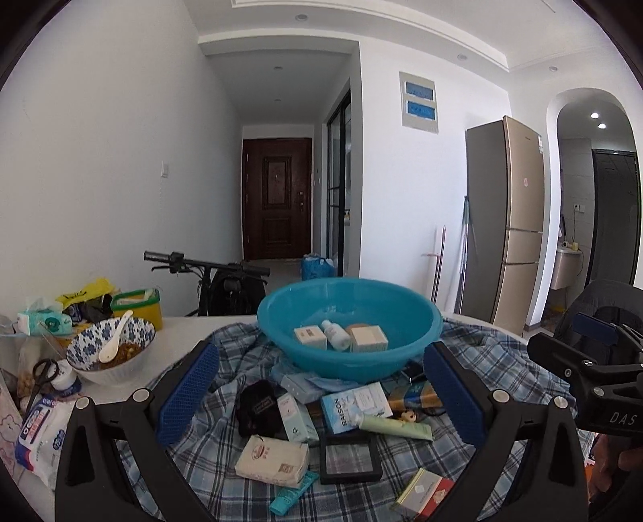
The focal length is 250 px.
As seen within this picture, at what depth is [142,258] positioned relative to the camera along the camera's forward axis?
1.066m

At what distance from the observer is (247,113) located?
336.9cm

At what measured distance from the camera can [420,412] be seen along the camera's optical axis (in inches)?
12.29

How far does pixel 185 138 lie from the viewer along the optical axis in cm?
152.1

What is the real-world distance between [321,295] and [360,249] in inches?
51.72

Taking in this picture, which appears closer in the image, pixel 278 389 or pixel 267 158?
pixel 278 389

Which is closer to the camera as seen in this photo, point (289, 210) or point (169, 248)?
point (169, 248)

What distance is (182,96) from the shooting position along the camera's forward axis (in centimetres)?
127.8

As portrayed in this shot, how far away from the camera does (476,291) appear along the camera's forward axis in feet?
5.825

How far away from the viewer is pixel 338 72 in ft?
6.923

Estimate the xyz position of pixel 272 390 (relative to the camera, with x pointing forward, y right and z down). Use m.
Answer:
(0.334, -0.072, 0.179)

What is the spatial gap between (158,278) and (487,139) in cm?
253.7

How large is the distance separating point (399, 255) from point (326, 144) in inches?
90.58

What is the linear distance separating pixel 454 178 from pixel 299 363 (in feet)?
6.712

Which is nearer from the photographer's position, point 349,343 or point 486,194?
point 349,343

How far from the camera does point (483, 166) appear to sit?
152.5 centimetres

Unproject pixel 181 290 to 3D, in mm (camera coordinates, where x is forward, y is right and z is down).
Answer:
(1632, -1033, 147)

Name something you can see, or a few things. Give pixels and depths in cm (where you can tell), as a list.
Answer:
- white bottle [336, 333]: 49.8 cm
- light-blue RAISON box [355, 406]: 30.3 cm
- bare white table [181, 333]: 54.4 cm
- patterned bowl [86, 345]
- pale green tube [396, 427]: 26.8 cm
- cream soap-like packet [271, 457]: 22.2 cm
